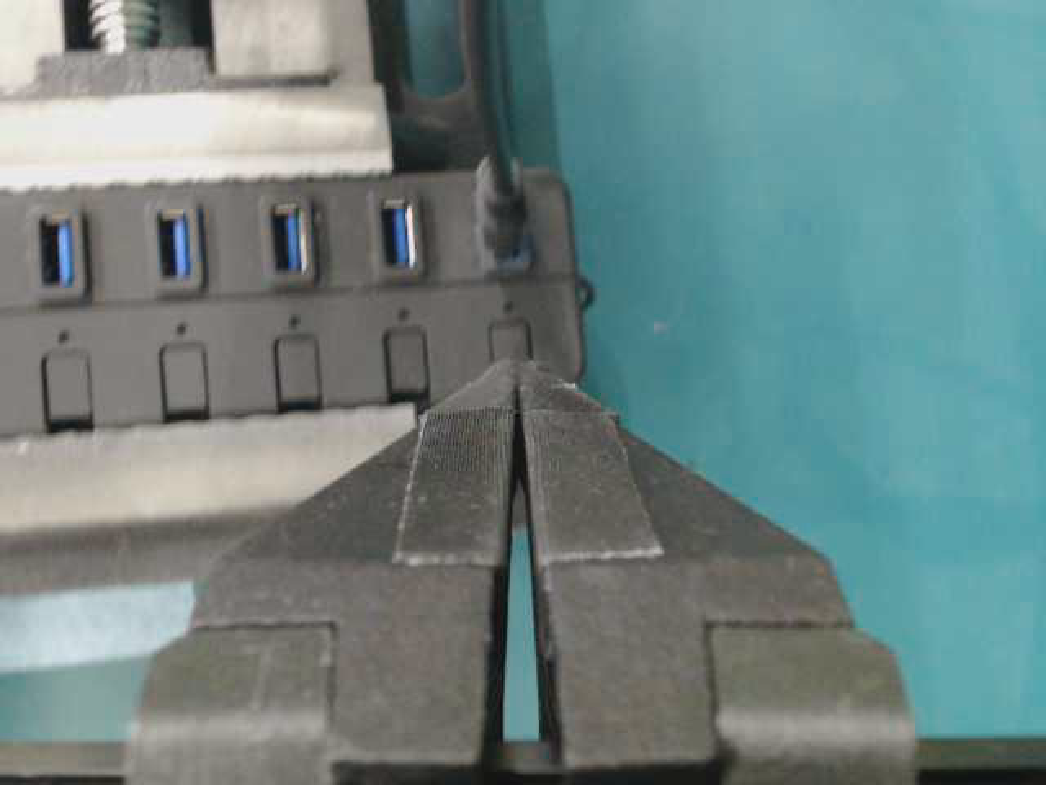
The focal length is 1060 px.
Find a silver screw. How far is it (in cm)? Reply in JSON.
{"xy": [125, 25], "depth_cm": 21.4}
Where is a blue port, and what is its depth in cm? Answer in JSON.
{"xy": [56, 229], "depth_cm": 19.7}
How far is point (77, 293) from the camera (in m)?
0.193
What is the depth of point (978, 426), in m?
0.279
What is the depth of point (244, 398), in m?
0.198
